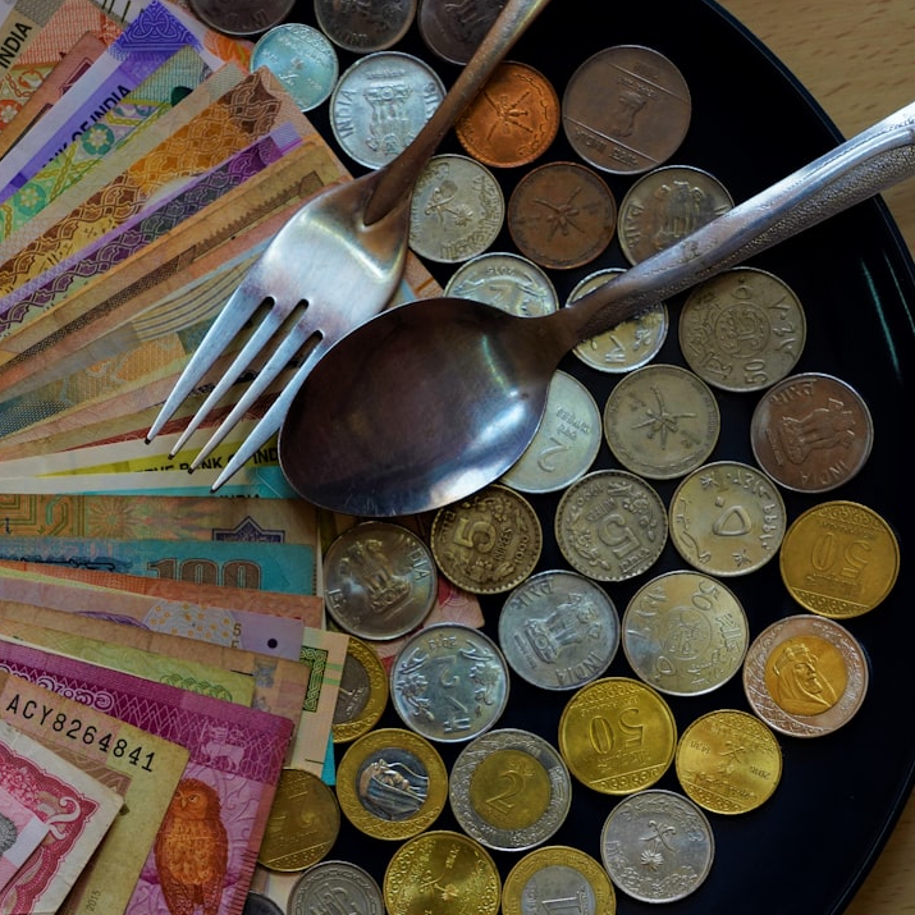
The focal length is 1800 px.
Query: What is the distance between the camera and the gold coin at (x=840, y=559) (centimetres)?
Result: About 36.2 centimetres
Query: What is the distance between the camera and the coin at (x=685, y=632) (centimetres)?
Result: About 36.3 centimetres
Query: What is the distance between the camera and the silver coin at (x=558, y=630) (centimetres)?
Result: About 36.2 centimetres
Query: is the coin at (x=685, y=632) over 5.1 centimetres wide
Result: No
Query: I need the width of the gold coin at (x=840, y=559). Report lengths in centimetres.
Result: About 2.4 centimetres
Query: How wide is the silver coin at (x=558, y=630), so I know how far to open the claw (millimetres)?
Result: About 25 millimetres
